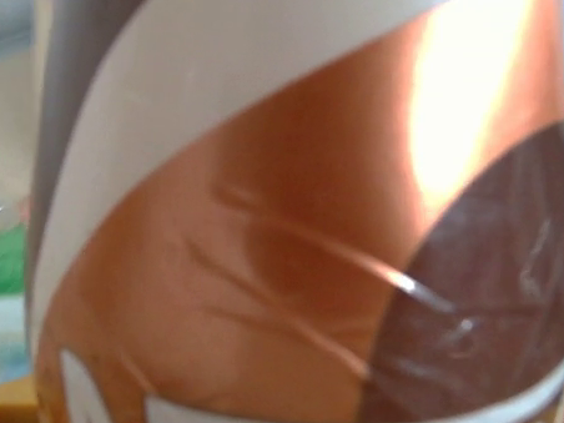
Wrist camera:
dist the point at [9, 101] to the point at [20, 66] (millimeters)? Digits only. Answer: 93
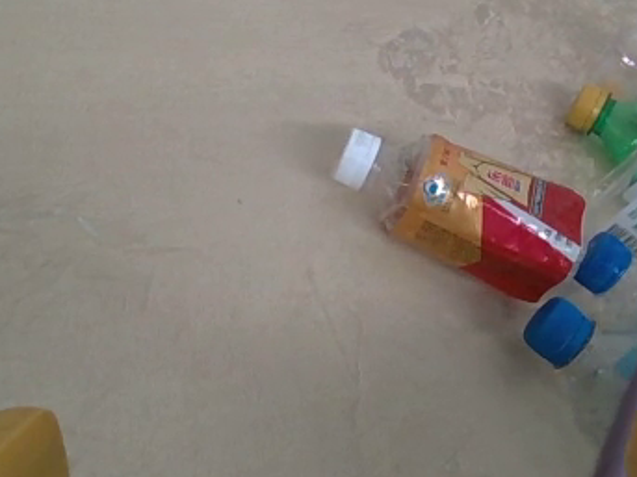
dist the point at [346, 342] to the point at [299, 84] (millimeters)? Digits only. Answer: 164
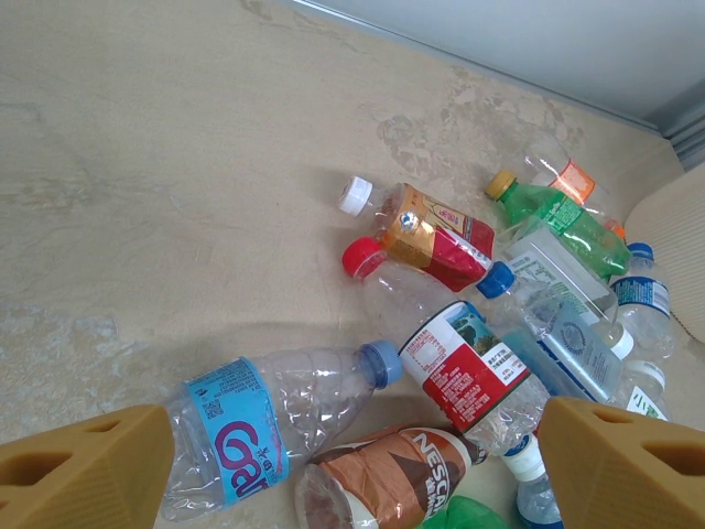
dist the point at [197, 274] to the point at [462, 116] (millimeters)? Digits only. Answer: 375
